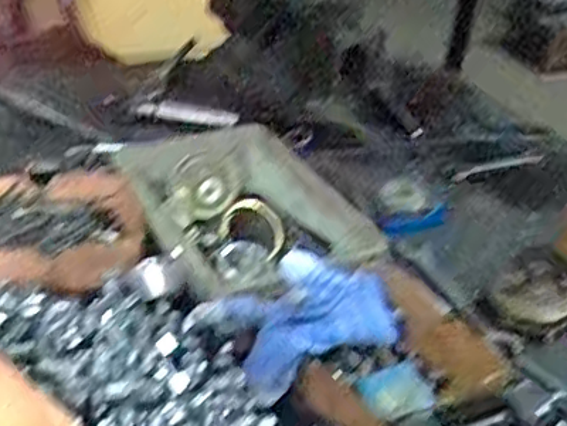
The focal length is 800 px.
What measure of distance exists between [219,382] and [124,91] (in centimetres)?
53.4

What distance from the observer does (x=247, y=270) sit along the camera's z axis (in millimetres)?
711

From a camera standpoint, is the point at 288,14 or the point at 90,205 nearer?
the point at 90,205

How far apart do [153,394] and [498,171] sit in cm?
60.1

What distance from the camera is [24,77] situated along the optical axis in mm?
1040

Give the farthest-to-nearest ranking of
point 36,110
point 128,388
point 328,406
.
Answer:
point 36,110
point 328,406
point 128,388

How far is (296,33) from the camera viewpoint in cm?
108.9

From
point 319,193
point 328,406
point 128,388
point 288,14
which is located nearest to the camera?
point 128,388

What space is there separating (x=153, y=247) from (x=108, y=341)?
0.183m

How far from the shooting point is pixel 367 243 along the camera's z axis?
0.736 meters

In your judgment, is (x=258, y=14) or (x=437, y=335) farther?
(x=258, y=14)

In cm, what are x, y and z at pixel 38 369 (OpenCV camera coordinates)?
(-17.1, 11.0, 55.2)

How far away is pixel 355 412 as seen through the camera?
597 mm

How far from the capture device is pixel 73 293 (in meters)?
0.678

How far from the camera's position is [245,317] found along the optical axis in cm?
62.0

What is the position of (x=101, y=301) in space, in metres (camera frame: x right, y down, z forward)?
(-0.157, 0.076, 0.680)

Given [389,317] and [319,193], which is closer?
[389,317]

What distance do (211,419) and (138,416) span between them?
0.170 feet

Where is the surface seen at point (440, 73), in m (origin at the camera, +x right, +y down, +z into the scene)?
(0.196, -0.175, 1.009)

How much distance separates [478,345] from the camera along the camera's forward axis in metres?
0.711

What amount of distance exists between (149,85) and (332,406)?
561mm

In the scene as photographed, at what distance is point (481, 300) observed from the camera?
2.437ft

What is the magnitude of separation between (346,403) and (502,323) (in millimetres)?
206
